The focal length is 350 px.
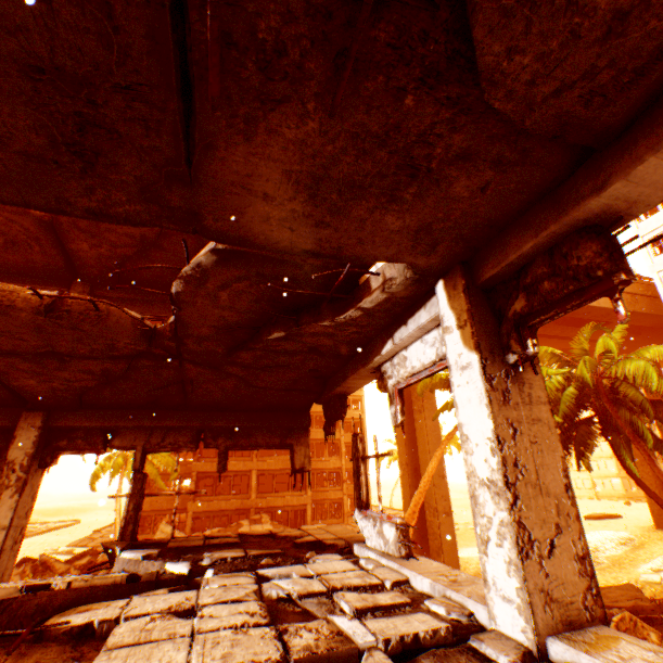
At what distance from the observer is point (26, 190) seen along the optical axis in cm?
211

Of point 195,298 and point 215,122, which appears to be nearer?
point 215,122

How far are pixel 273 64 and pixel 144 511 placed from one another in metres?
38.3

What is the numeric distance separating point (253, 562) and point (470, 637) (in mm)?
2974

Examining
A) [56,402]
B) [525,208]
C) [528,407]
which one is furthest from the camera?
[56,402]

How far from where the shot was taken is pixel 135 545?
568cm

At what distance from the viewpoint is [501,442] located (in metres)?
2.40

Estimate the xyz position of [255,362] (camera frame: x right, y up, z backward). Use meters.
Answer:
(-1.19, -0.49, -5.45)

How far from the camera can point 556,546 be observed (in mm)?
2230

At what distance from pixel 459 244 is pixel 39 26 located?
259cm

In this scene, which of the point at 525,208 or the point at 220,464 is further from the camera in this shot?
the point at 220,464

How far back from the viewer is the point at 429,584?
309 cm

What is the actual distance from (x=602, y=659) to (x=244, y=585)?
2.86 m

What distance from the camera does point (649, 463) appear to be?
13945mm

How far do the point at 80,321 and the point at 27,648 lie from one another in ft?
9.99

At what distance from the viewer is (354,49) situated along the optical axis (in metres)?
1.37

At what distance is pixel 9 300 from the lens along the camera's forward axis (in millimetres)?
3867

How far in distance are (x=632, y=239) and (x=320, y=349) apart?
3770 mm

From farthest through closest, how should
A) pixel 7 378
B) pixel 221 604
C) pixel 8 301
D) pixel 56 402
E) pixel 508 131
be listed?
1. pixel 56 402
2. pixel 7 378
3. pixel 8 301
4. pixel 221 604
5. pixel 508 131

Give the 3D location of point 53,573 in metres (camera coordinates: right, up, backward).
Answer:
(-12.30, -10.72, -15.48)

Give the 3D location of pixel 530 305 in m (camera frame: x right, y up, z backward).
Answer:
(1.43, 0.19, -2.48)

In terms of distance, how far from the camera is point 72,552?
2634cm

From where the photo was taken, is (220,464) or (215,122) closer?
(215,122)
